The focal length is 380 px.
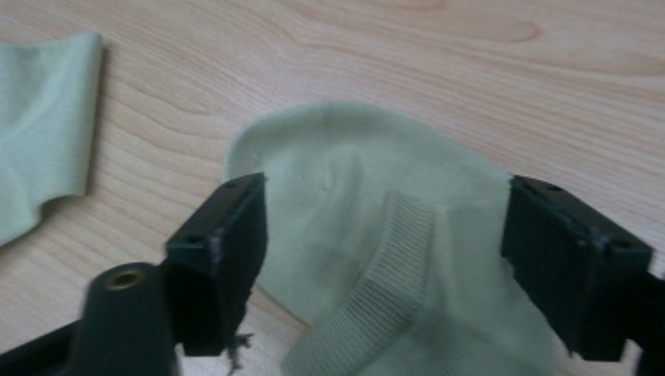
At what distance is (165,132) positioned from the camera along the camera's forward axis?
0.525 feet

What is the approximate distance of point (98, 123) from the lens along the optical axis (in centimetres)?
16.6

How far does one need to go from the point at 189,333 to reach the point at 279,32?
14.3 cm

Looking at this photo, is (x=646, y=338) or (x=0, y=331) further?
(x=0, y=331)

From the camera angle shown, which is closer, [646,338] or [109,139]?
[646,338]

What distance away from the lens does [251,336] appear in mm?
125

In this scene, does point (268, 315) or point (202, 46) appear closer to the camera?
point (268, 315)

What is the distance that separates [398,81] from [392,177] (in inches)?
1.79

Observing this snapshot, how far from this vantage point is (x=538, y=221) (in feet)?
0.27

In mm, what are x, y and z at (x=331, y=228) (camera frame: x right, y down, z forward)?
(0, 14, 132)

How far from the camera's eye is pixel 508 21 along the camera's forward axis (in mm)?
160

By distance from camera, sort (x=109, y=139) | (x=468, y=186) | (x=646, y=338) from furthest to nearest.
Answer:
(x=109, y=139)
(x=468, y=186)
(x=646, y=338)

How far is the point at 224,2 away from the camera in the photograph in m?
0.19

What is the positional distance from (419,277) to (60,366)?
0.08m

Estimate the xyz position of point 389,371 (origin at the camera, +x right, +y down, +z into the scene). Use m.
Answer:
(0.014, 0.046, 0.096)

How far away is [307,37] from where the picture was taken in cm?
17.1

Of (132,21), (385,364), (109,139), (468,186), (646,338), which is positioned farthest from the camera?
(132,21)

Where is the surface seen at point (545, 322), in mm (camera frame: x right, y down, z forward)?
(60, 38, 104)

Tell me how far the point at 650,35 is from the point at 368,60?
0.378 ft

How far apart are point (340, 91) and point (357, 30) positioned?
3.4 centimetres

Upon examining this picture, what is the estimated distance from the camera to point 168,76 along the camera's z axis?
6.76 inches

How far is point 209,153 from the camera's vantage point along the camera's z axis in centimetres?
15.4

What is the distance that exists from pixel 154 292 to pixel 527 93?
0.476 feet
